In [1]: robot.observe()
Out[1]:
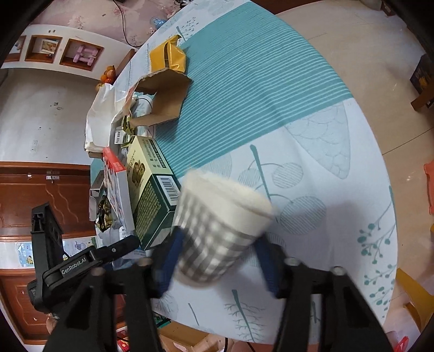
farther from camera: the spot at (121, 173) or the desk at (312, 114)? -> the spot at (121, 173)
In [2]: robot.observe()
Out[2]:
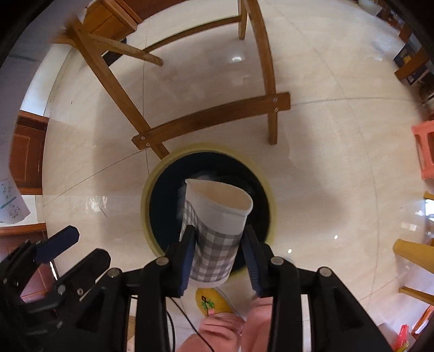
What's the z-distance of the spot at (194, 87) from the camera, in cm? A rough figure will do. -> about 50cm
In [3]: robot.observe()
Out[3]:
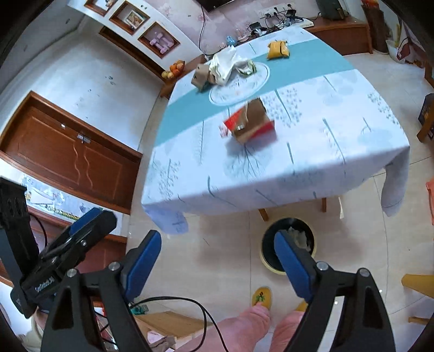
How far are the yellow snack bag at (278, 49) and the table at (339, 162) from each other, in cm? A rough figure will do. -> about 38cm
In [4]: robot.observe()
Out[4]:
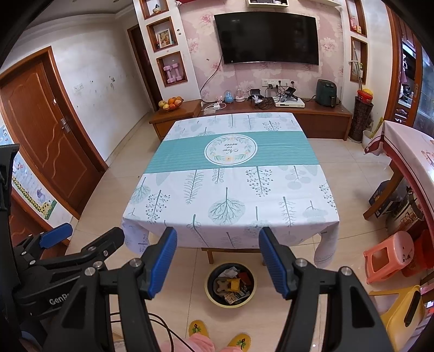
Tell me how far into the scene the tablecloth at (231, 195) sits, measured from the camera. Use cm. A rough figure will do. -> about 47cm
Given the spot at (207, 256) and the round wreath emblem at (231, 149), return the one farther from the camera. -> the spot at (207, 256)
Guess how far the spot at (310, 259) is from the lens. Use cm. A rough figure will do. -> about 85cm
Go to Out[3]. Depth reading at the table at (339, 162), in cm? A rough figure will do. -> about 20cm
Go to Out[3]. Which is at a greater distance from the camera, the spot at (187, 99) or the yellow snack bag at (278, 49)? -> the spot at (187, 99)
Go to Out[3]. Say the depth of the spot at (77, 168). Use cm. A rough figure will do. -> about 151cm
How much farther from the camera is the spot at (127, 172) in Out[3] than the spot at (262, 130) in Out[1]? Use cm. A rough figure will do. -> 203cm
